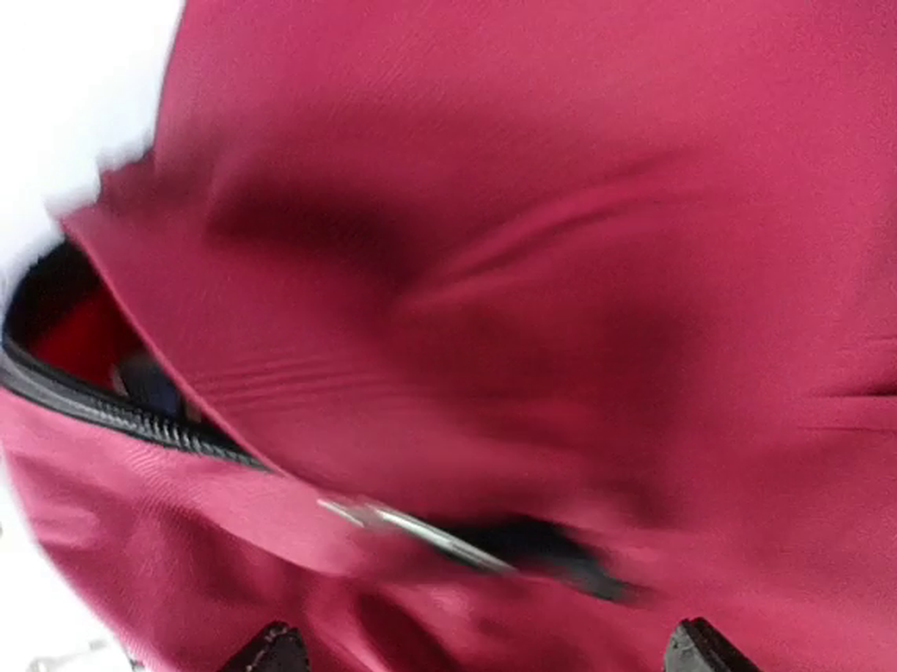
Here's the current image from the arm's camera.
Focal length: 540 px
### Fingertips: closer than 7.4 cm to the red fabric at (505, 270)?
no

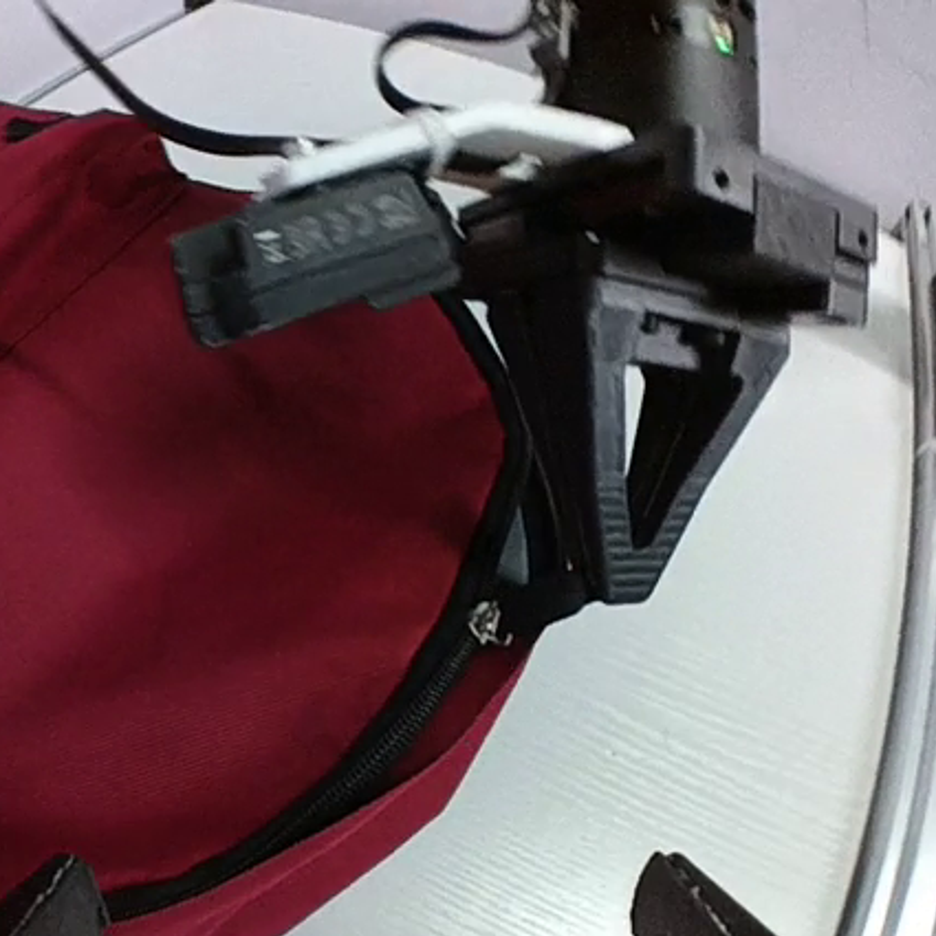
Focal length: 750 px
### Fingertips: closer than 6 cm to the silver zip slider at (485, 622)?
no

